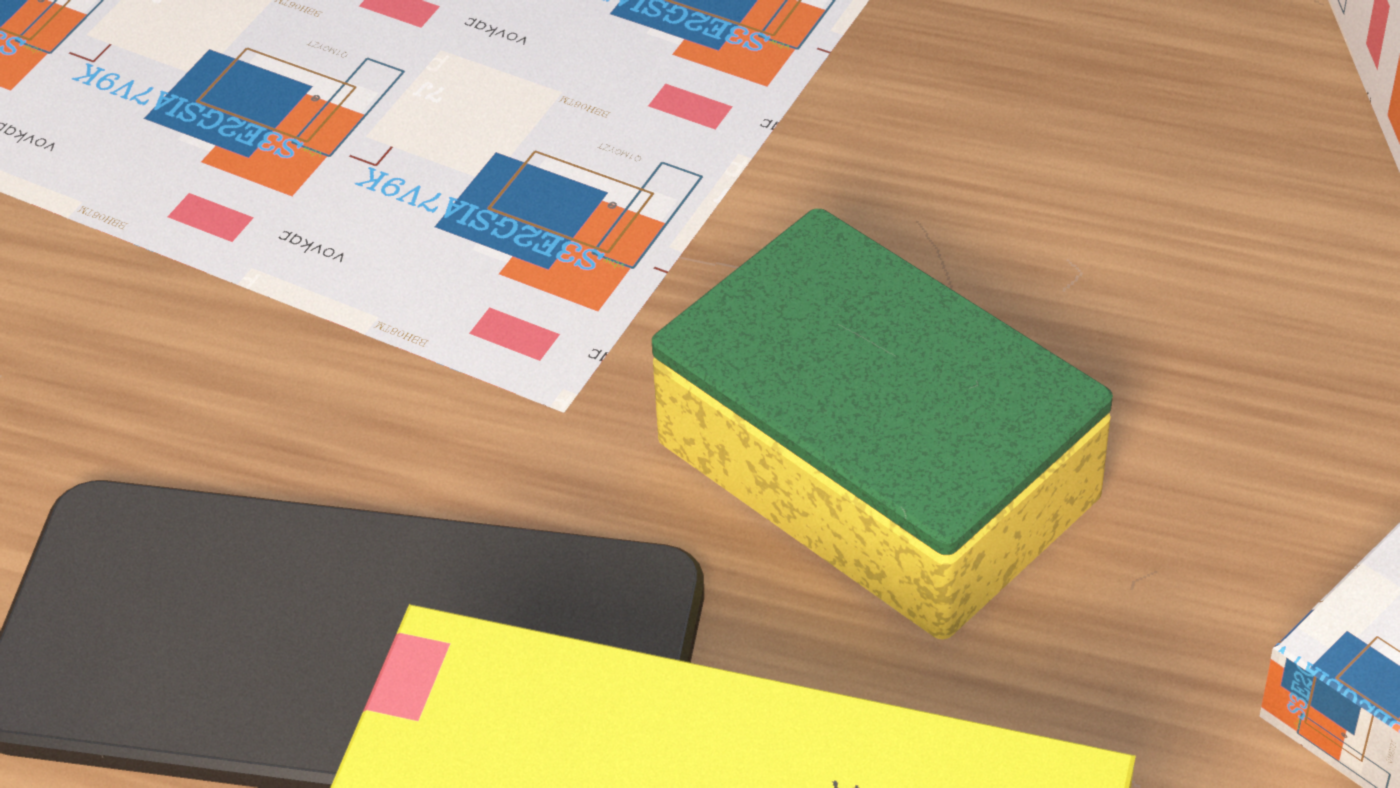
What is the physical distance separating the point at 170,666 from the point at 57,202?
15.7 cm

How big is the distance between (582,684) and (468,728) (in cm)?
2.2

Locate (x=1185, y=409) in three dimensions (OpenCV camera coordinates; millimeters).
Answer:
(112, 4, 655)

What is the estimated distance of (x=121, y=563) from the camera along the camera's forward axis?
625mm

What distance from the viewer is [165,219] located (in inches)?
27.83

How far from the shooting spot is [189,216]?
2.321 ft

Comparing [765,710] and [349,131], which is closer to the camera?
[765,710]

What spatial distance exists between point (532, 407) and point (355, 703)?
95mm

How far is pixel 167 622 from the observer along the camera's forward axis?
0.614m

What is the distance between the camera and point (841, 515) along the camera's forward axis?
0.610 m

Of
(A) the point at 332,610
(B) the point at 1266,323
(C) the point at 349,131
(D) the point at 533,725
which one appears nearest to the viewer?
(D) the point at 533,725

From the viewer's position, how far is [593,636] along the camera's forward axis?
608mm

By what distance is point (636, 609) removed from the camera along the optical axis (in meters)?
0.612

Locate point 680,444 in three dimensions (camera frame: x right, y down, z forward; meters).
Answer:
(-0.004, 0.011, 0.644)

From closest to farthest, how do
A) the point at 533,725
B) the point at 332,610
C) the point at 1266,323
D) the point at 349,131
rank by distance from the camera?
the point at 533,725, the point at 332,610, the point at 1266,323, the point at 349,131

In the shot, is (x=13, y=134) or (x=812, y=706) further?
(x=13, y=134)

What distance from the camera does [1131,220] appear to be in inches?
27.38

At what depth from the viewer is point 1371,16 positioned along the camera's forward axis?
0.710m

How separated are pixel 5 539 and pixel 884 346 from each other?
0.203 metres

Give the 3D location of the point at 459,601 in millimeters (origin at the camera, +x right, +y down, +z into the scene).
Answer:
(-52, 45, 615)

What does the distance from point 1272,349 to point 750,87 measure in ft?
0.504

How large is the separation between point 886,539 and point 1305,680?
91 mm
